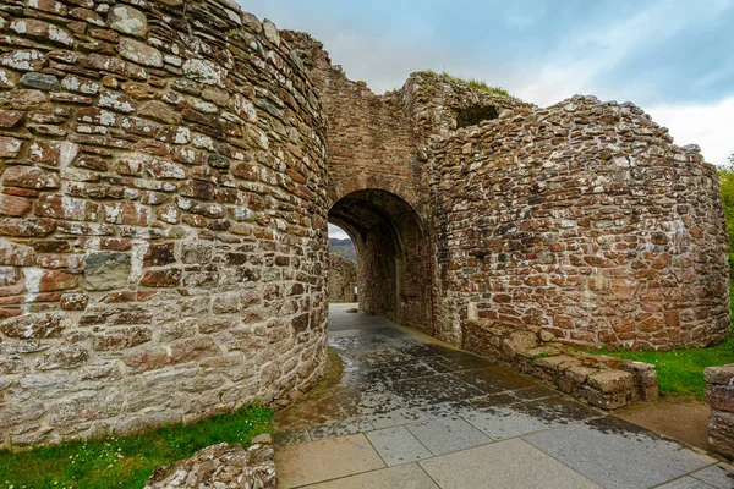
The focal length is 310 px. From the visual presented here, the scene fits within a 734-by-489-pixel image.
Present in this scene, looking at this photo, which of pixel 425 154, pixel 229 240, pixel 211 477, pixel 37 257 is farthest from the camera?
pixel 425 154

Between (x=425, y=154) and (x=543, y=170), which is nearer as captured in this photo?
(x=543, y=170)

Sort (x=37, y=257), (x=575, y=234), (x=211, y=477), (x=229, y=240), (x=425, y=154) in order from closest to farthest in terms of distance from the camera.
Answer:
(x=211, y=477) < (x=37, y=257) < (x=229, y=240) < (x=575, y=234) < (x=425, y=154)

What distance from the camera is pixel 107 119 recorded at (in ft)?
9.06

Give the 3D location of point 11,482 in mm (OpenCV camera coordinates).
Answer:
(-2368, 1586, 2096)

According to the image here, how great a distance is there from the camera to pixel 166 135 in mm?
3014

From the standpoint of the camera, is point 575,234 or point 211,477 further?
point 575,234

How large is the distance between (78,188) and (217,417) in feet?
7.88

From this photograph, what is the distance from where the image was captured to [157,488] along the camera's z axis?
2004 mm

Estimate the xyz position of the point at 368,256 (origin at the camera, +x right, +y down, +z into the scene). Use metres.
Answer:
(0.07, 0.45, 12.13)

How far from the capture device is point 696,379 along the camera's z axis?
13.4 ft

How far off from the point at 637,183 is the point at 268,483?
22.5 ft

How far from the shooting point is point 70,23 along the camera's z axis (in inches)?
105

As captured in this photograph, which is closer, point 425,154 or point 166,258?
point 166,258

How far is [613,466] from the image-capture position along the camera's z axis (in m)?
2.49

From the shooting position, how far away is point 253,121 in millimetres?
3658

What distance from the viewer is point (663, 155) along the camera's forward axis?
557 centimetres

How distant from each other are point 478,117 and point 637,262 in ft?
19.4

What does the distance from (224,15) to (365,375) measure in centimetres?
496

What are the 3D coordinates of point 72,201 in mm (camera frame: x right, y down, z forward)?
(-2428, -358, 2596)

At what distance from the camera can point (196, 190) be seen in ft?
10.3

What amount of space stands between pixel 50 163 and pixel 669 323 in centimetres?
836

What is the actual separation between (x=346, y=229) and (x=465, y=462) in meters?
10.4
